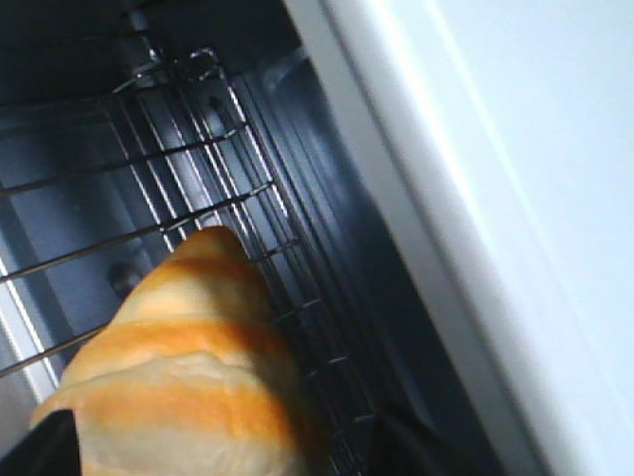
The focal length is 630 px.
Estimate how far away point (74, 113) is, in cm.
25.8
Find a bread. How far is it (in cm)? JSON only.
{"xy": [200, 437], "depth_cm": 13.8}
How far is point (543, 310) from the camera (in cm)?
9.6
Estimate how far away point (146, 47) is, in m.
0.246
